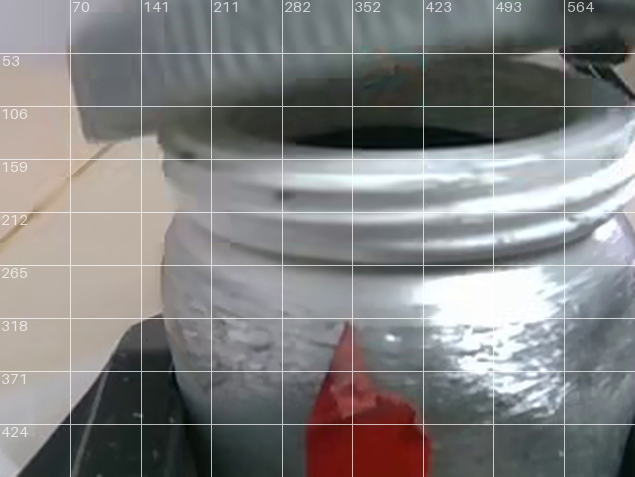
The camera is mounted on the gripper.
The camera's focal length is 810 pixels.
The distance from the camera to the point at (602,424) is 6.5 cm.
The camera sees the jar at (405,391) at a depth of 6.0 cm.
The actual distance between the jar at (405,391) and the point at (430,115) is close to 2.9 cm.
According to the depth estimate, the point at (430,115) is 7.7 cm from the camera.
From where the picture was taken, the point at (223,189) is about 6.1 cm away.
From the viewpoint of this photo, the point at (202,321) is 6.6 cm away.
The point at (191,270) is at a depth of 6.6 cm.
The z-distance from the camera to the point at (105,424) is 7.0 cm.
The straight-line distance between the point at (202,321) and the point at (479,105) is 3.2 cm.
